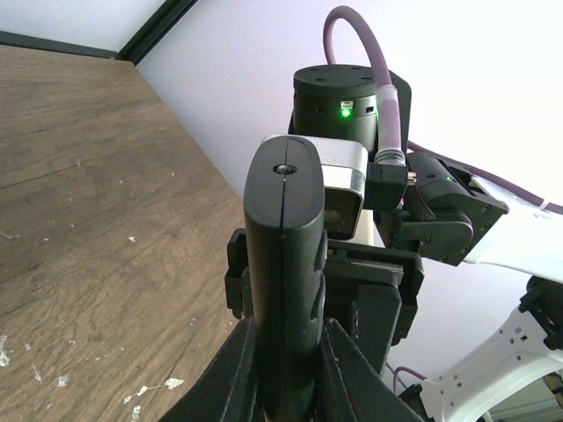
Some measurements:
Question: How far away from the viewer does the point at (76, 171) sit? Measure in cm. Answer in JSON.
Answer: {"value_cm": 38.6}

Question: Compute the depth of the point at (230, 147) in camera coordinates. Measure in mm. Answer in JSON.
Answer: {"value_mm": 725}

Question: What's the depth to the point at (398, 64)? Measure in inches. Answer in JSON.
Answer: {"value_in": 24.5}

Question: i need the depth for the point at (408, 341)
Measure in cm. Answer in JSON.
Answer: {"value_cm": 78.3}

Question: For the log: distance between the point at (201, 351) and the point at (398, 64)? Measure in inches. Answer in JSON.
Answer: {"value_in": 22.6}

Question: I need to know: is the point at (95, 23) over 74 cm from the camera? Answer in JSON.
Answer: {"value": false}

